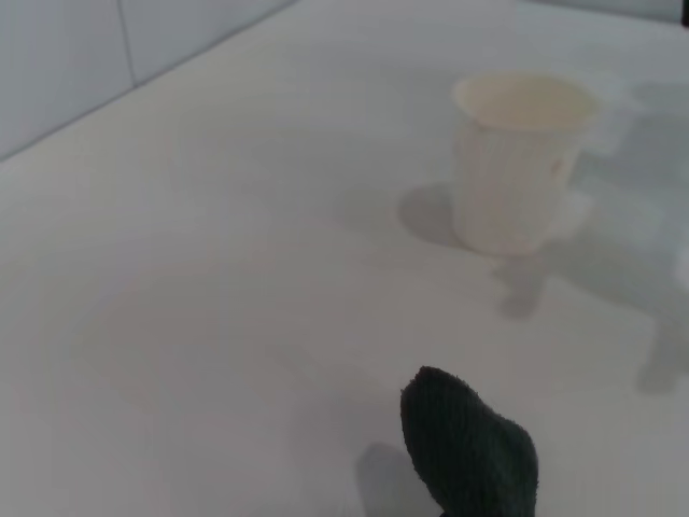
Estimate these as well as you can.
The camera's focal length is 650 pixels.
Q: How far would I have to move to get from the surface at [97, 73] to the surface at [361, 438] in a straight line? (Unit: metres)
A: roughly 0.339 metres
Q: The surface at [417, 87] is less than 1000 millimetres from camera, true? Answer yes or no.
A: yes
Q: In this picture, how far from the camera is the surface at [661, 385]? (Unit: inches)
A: roughly 11.4 inches
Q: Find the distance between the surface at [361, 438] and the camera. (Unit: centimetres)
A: roughly 26.0 centimetres
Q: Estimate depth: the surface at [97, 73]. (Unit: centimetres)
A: roughly 46.6 centimetres
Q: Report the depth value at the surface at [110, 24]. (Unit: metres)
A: roughly 0.461 metres
